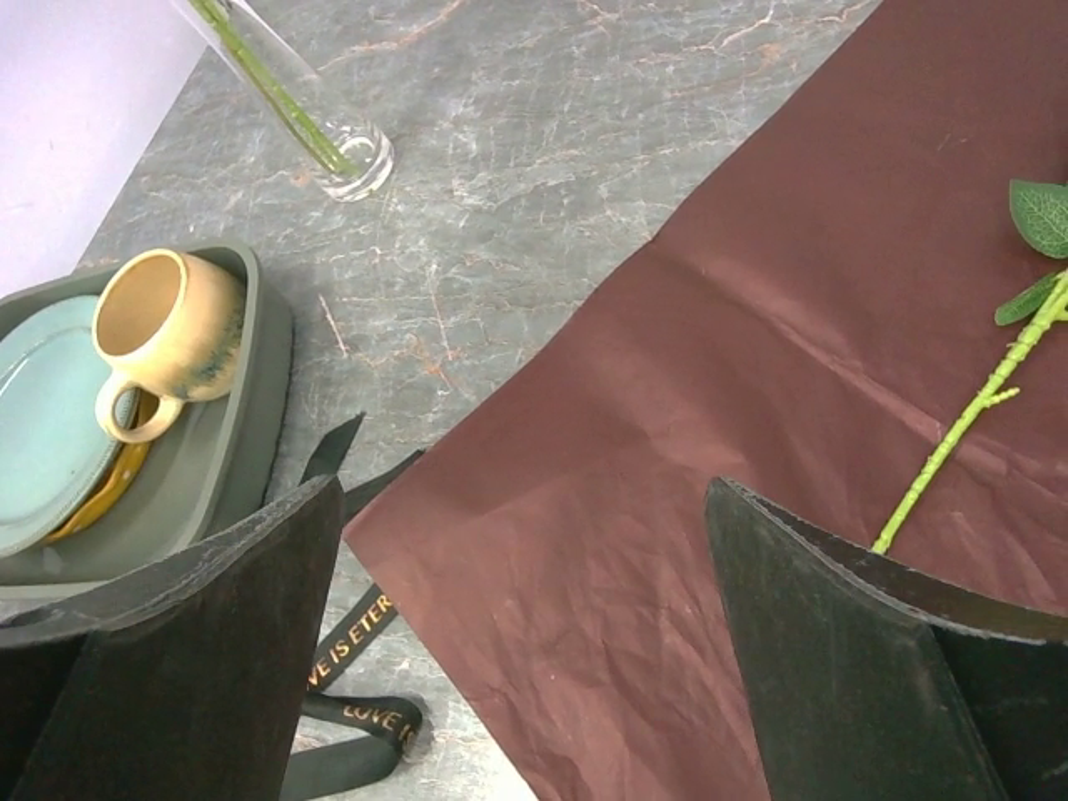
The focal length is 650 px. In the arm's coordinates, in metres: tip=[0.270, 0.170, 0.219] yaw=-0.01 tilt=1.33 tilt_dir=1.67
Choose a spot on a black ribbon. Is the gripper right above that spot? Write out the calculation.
Black ribbon: pixel (354, 763)
Where the gripper would land: (685, 607)
Offset right in the image ≈ -0.183 m
Offset up in the image ≈ -0.072 m
Image right, in the arm's axes = (cos(yaw), sin(yaw)) = (cos(-0.01), sin(-0.01)) = (1.000, -0.010)
Image up, in the arm's axes = (-sin(yaw), cos(yaw)) = (0.010, 1.000)
Move = offset right * image right + offset up * image up = -0.183 * (1.000, -0.010) + (-0.072) * (0.010, 1.000) = (-0.184, -0.070) m
Goal = tip + move = (0.270, 0.170) + (-0.184, -0.070) = (0.086, 0.100) m
Distance to move = sqrt((-0.184)^2 + (-0.070)^2) = 0.197 m
Lined up (within 0.02 m)? 0.197 >= 0.02, so no
